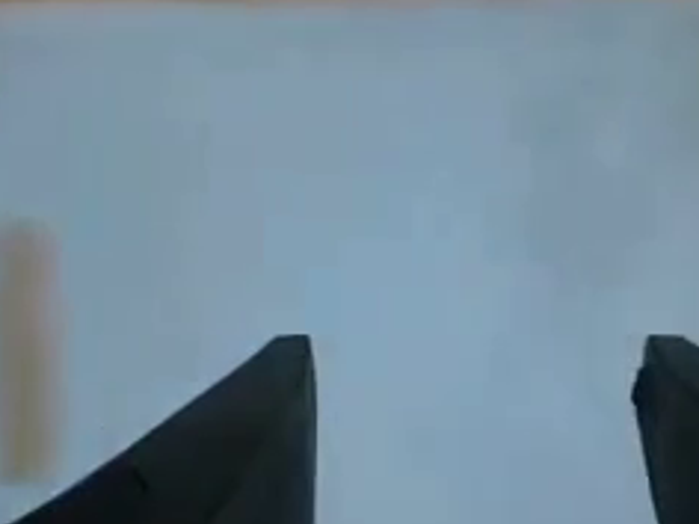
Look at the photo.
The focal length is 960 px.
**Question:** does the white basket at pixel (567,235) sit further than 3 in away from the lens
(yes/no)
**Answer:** yes

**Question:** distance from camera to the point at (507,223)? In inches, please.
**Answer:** approx. 8.6 in

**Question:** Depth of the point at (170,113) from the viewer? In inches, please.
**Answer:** approx. 10.0 in

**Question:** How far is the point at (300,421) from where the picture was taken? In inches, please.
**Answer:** approx. 3.6 in

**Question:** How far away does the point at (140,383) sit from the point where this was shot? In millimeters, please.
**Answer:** approx. 273 mm

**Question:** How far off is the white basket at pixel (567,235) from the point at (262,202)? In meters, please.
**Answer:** approx. 0.078 m

